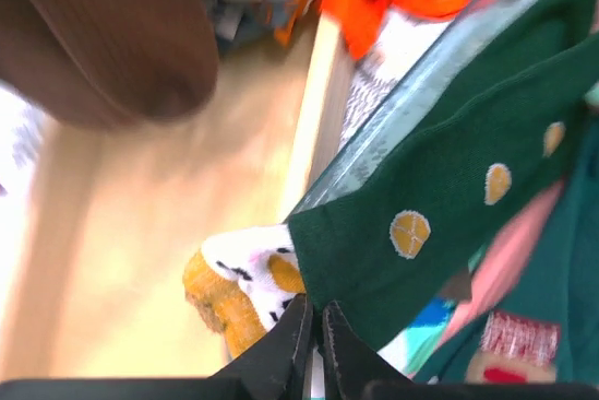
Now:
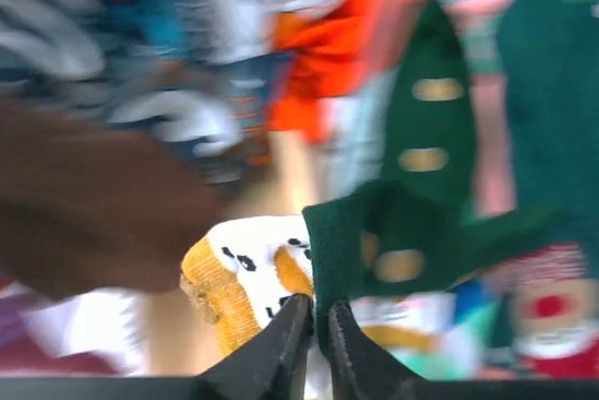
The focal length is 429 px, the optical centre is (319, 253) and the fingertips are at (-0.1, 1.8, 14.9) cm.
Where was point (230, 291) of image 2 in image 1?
[234, 298]
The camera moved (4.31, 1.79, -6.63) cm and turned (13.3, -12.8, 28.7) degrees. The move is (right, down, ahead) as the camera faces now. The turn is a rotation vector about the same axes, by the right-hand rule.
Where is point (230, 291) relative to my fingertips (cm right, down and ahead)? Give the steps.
Same point in image 1: (234, 298)
Lens distortion: small
Without the rotation = (234, 298) rotated by (-13.3, 12.8, -28.7) degrees = (384, 412)
Parallax in x = 384 − 230 = 154 px
Pixels from centre = 384 − 319 = 65 px
Depth = (focal length × move right − pixels from centre × move ahead) / parallax = (429 × 4.31 − 65 × (-6.63)) / 154 = (1848.99 − (-430.95)) / 154 = 2279.94 / 154 = 14.8 cm
Right of the camera = (x − centre x) × depth / focal length = (230 − 319) × 14.8 / 429 = -3.1 cm
Down from the camera = (y − centre y) × depth / focal length = (291 − 253) × 14.8 / 429 = 1.3 cm
Offset = (right, down, depth) − fingertips = (-3.1, 1.3, 14.8) − (-0.1, 1.8, 14.9) = (-3.0, -0.5, -0.1) cm
Would closing now pinch that exact spot? maybe
